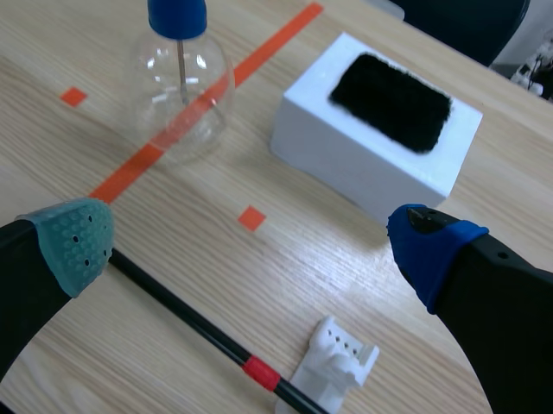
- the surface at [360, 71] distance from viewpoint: 11.7 inches
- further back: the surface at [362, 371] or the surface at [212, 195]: the surface at [212, 195]
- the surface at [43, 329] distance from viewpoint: 9.4 inches
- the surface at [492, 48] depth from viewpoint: 20.4 inches
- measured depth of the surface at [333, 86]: 11.4 inches
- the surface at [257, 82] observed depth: 15.0 inches
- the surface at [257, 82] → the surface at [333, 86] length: 4.9 inches
